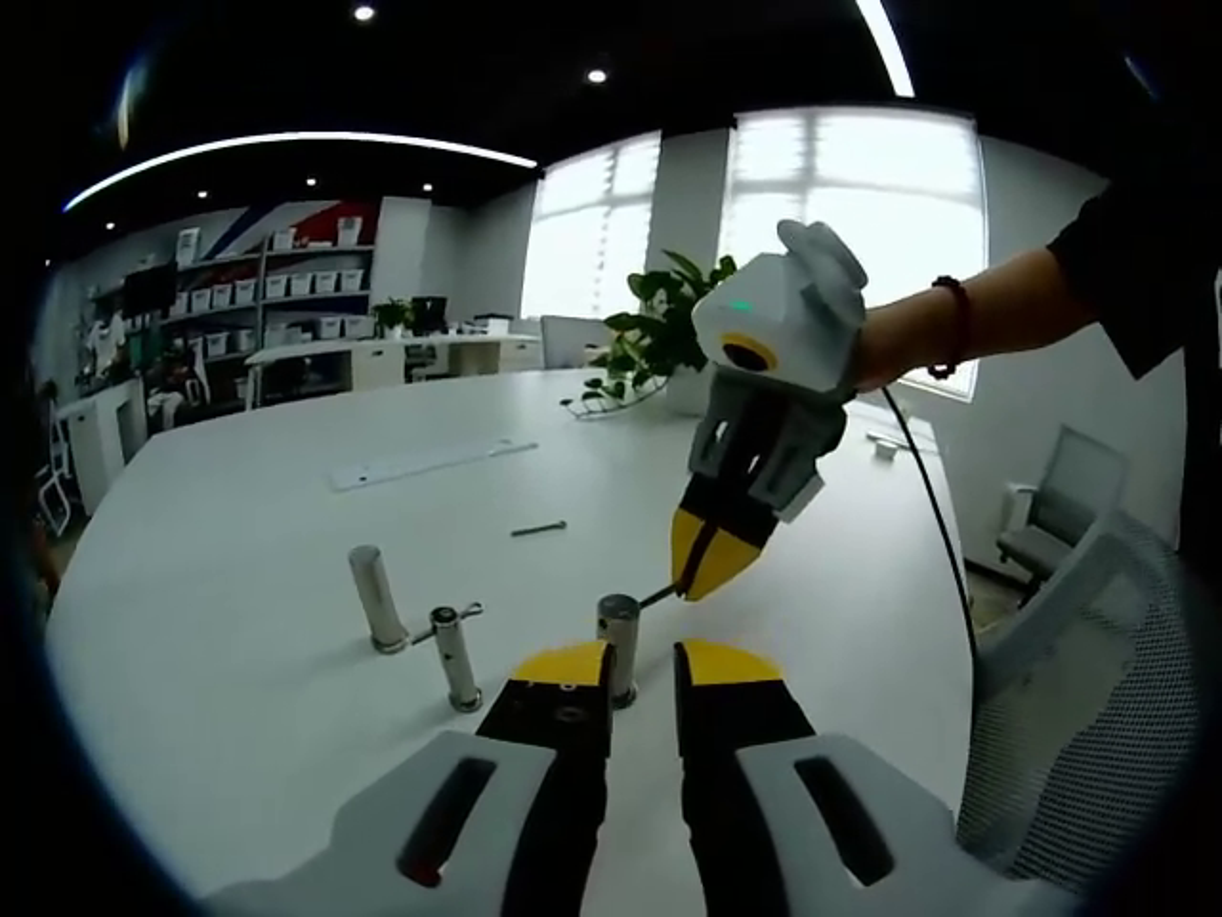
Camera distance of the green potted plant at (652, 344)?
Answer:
I'd estimate 811 mm.
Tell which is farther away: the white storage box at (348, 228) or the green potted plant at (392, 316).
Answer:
The white storage box is farther.
